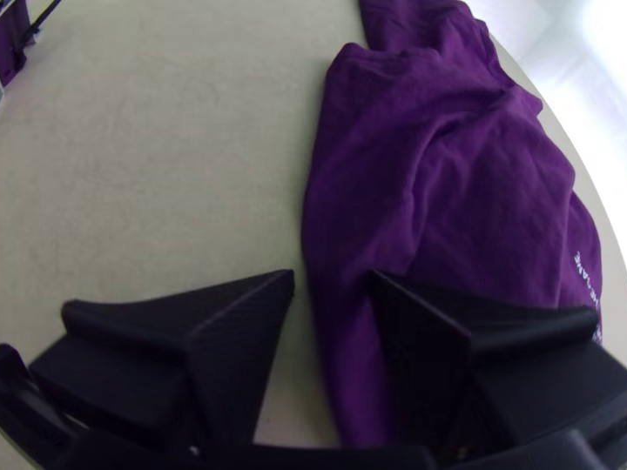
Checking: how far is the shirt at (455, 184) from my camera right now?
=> 12.4 centimeters.
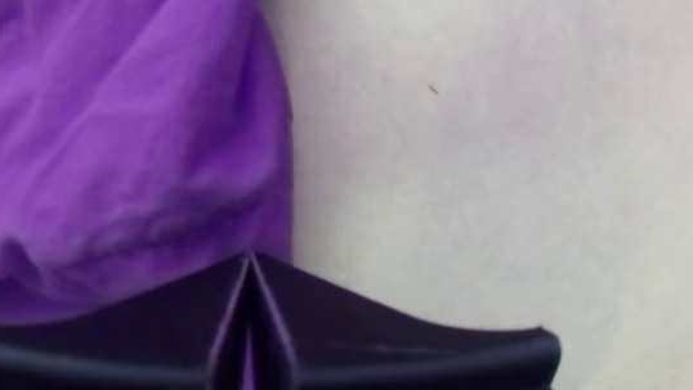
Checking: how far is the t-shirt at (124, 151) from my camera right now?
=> 11.4 centimeters.
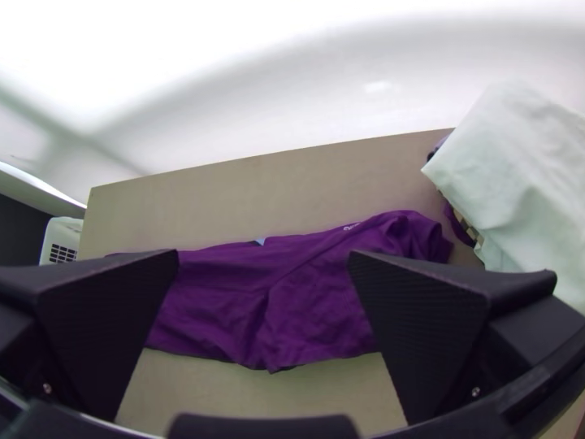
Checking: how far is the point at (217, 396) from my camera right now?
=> 39.4 centimeters.
